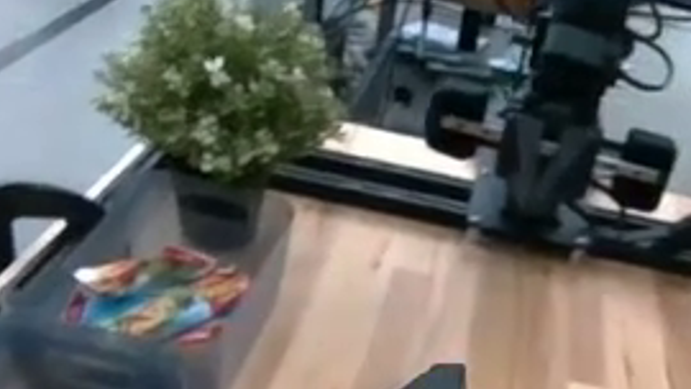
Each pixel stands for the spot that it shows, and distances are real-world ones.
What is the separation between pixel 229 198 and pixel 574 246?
0.349 metres

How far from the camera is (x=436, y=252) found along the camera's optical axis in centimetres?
82.4

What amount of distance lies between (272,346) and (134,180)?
187 millimetres

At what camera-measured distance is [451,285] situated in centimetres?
77.6

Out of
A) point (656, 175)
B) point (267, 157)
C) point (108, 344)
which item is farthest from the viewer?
point (267, 157)

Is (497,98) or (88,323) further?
(497,98)

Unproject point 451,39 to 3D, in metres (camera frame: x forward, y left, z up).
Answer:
(3.596, -0.462, 0.659)

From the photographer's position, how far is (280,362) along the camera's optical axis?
662 millimetres

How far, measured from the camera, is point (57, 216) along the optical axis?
2.493 feet

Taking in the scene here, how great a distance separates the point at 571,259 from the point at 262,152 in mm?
342

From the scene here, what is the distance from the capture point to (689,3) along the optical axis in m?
1.954

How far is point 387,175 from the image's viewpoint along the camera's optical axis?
3.042 ft

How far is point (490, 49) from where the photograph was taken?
3.531 meters

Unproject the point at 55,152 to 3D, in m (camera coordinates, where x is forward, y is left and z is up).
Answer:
(2.741, 0.836, 0.116)

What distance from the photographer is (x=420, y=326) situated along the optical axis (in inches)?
28.17

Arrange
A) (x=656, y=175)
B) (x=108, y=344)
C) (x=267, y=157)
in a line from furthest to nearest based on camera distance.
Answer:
(x=267, y=157) → (x=656, y=175) → (x=108, y=344)

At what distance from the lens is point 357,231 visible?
0.844m

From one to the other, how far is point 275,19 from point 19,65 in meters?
2.737

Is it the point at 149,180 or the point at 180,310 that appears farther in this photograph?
the point at 149,180

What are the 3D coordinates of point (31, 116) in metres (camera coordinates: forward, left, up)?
(2.919, 0.953, 0.235)

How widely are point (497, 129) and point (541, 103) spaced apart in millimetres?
40

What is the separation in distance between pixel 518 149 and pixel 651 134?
10.7 cm
